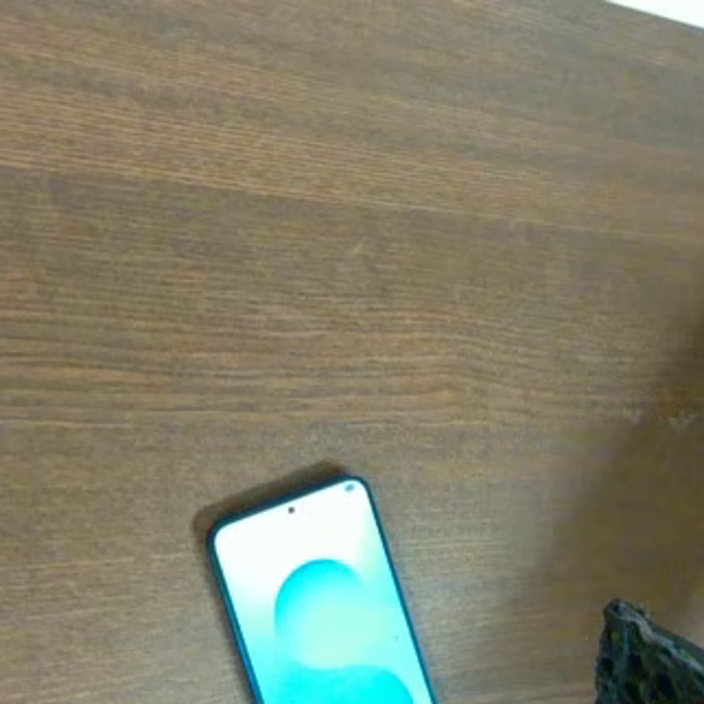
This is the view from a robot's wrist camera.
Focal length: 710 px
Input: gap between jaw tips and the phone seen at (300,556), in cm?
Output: 20.6 centimetres
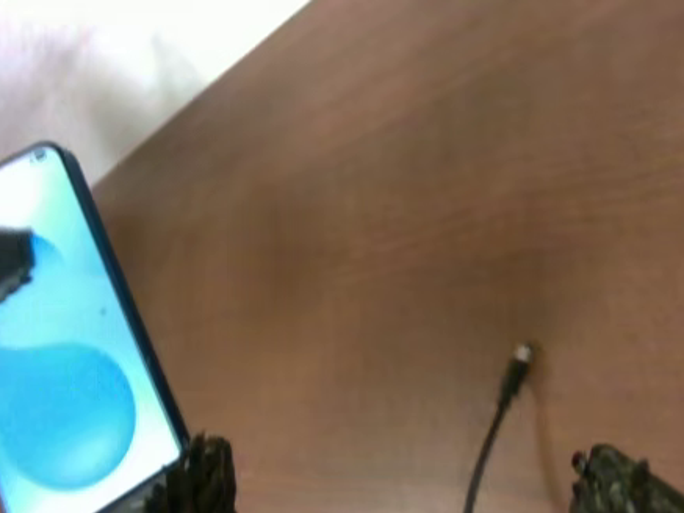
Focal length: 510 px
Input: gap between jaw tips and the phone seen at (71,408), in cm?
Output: 15.8 centimetres
